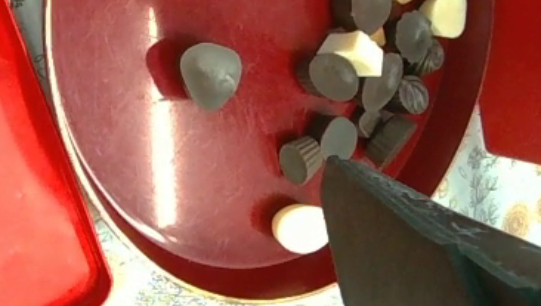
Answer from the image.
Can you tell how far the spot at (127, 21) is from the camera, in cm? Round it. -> 29 cm.
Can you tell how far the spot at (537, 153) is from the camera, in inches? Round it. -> 19 in.
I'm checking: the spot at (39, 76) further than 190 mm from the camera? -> Yes.
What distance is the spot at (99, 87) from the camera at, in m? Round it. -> 0.28 m.
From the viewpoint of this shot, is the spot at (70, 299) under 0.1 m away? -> No.
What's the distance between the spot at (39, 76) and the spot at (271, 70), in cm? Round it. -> 13 cm.
